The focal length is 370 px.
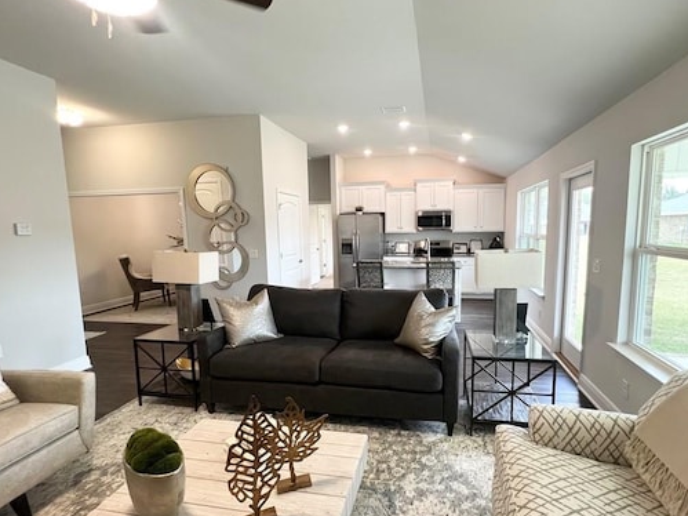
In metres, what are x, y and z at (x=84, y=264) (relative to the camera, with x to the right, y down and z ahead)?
(-4.45, 0.12, 6.90)

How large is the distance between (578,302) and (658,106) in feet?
7.06

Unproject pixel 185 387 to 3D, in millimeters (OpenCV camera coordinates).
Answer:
(-1280, 1063, 3156)

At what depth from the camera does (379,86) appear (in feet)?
12.5

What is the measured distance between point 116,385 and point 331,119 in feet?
12.6

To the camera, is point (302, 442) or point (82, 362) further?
point (82, 362)

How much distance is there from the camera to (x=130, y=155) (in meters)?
5.37

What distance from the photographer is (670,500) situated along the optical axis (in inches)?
45.0

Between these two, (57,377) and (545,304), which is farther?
(545,304)

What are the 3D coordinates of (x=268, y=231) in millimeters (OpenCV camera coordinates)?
(-976, -347, 5092)

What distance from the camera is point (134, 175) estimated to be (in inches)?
212

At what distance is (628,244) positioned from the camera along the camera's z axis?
8.17 feet

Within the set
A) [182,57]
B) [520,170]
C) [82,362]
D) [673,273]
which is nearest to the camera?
[673,273]

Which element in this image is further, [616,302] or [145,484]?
[616,302]

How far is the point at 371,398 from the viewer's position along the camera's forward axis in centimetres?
251

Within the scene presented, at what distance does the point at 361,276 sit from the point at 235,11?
416 cm

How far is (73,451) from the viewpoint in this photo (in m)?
2.12

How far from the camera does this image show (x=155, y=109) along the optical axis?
4694 mm

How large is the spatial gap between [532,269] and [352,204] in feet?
18.2

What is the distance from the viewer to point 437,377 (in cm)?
238

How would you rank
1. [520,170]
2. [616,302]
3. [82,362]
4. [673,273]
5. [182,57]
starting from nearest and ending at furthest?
1. [673,273]
2. [616,302]
3. [182,57]
4. [82,362]
5. [520,170]

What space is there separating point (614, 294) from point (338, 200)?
572 centimetres

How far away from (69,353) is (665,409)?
15.6 ft
